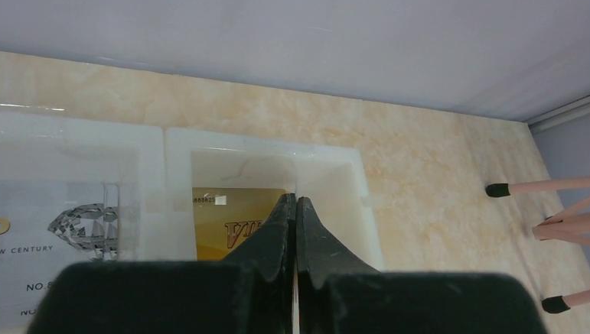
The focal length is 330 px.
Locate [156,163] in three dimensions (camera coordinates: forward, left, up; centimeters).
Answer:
(13.7, 5.8, 0.1)

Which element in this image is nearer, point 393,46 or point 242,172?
point 242,172

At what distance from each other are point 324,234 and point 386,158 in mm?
274

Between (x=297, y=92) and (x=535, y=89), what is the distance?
42.1cm

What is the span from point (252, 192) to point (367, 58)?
173 mm

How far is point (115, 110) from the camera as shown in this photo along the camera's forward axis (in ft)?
0.698

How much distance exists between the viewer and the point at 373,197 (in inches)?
12.78

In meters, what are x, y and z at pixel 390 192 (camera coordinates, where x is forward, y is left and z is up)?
(0.341, -0.098, -0.027)

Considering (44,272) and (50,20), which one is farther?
(50,20)

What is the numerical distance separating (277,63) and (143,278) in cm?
26.0

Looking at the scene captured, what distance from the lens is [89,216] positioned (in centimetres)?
16.1

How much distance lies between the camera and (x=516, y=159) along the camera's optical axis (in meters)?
0.557

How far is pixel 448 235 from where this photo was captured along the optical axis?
37.5 cm

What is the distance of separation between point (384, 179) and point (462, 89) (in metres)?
0.196

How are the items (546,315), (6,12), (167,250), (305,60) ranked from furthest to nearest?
(546,315)
(305,60)
(6,12)
(167,250)

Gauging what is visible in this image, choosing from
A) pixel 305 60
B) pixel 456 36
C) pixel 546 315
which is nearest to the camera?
pixel 305 60

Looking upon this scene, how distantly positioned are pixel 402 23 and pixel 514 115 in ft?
1.549

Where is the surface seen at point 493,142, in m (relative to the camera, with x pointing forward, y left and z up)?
(0.528, -0.319, 0.039)

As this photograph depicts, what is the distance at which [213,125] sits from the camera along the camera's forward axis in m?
0.250

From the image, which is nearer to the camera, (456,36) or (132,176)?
(132,176)

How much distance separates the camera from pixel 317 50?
271 millimetres

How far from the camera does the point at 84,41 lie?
201 mm

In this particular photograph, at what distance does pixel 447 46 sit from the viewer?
320 mm
